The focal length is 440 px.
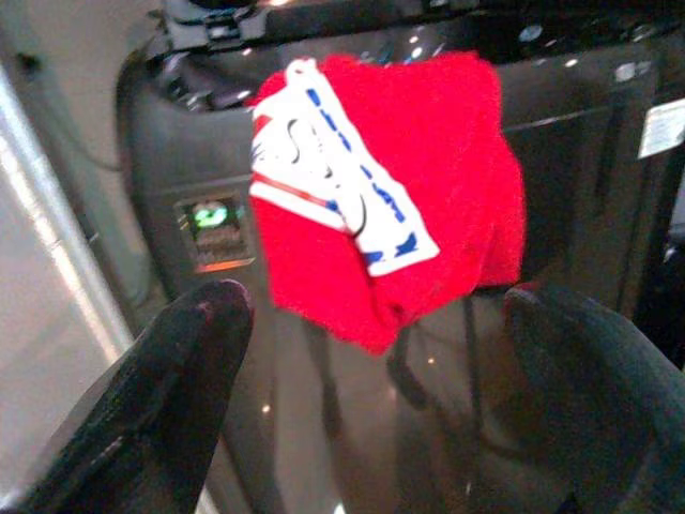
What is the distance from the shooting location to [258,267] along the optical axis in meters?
0.404

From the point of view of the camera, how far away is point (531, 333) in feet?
0.301

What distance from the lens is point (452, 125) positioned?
0.350m

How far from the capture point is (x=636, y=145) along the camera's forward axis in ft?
1.493

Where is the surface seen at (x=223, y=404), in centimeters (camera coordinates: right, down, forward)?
(-2.4, 2.8, 8.5)

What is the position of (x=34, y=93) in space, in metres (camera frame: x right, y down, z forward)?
(-0.219, -0.116, 0.306)

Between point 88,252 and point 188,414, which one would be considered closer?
point 188,414

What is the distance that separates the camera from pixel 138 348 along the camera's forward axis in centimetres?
7.0

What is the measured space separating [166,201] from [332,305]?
166mm

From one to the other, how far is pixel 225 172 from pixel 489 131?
0.725 ft

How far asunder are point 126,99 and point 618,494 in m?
0.388

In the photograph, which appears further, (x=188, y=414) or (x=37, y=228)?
(x=37, y=228)

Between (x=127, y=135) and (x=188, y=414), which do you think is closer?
(x=188, y=414)

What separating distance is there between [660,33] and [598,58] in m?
0.093

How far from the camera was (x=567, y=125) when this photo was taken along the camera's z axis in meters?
0.415

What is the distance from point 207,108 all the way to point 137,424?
0.337 metres

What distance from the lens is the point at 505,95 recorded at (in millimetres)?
382

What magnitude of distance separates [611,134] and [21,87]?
50.7 centimetres

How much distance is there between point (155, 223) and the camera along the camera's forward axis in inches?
14.83

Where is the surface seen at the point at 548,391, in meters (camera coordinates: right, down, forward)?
(0.039, 0.026, 0.085)

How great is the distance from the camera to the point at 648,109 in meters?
0.437
